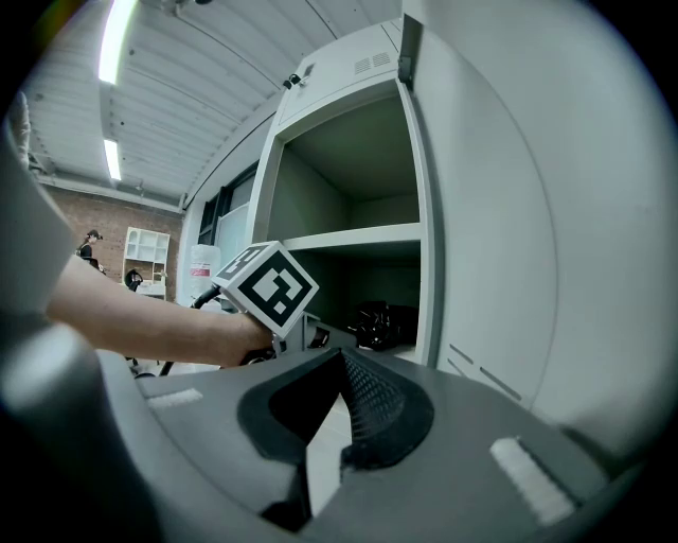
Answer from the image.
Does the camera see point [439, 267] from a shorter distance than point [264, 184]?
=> yes
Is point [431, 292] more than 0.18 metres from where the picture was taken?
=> no
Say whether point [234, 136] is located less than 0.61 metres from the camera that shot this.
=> no
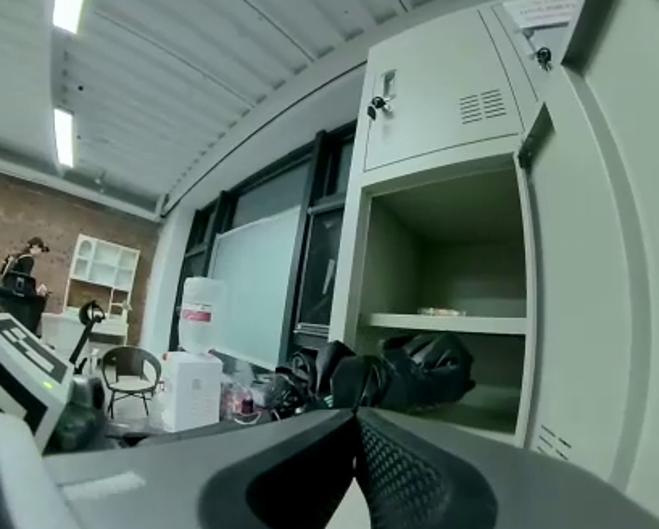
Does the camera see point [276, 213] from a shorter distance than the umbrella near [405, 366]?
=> no
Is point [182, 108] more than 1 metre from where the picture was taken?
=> yes
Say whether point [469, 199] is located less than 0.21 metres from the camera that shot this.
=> no
